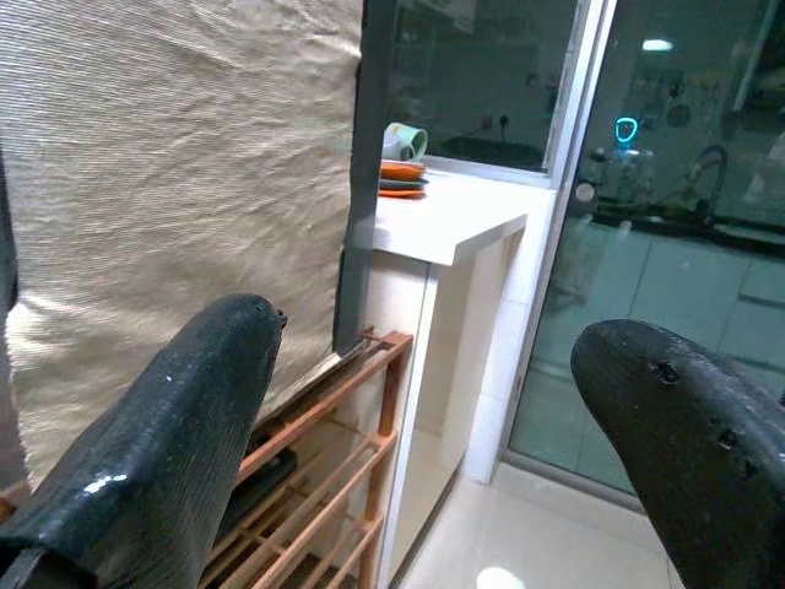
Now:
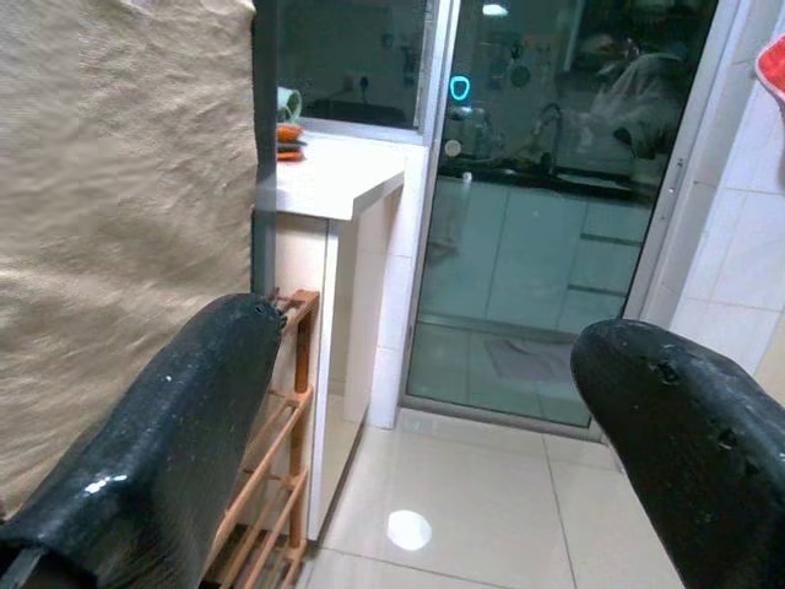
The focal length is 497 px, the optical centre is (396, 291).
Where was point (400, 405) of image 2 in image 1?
[500, 460]
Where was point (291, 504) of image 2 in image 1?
[362, 549]
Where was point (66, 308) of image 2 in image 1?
[123, 342]
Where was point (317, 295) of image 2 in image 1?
[410, 338]
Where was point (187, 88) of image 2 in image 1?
[275, 134]
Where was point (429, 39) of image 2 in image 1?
[567, 79]
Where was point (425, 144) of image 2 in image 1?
[552, 187]
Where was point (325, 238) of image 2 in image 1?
[424, 281]
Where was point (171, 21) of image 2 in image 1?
[263, 71]
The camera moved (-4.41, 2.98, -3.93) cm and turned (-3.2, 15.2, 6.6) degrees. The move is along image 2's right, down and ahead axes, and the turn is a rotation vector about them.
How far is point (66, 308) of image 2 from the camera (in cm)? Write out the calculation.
Match in image 1: (123, 342)
Lens distortion: small
With the camera's turn undone = (123, 342) rotated by (3.2, -15.2, -6.6) degrees = (-72, 368)
Shift in x = -72 - 66 = -138 px
Pixels from centre = -72 - 396 = -468 px
Depth = (focal length * move right - pixels from centre * move ahead) / shift = (497 * (-4.41) - (-468) * (-3.93)) / (-138) = (-2191.77 - 1839.24) / (-138) = -4031.01 / (-138) = 29.2 cm
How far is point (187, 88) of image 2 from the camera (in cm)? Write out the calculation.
Match in image 1: (275, 134)
Lens distortion: small
With the camera's turn undone = (275, 134) rotated by (3.2, -15.2, -6.6) degrees = (95, 108)
Shift in x = 95 - 187 = -92 px
Pixels from centre = 95 - 396 = -301 px
Depth = (focal length * move right - pixels from centre * move ahead) / shift = (497 * (-4.41) - (-301) * (-3.93)) / (-92) = (-2191.77 - 1182.93) / (-92) = -3374.7 / (-92) = 36.7 cm
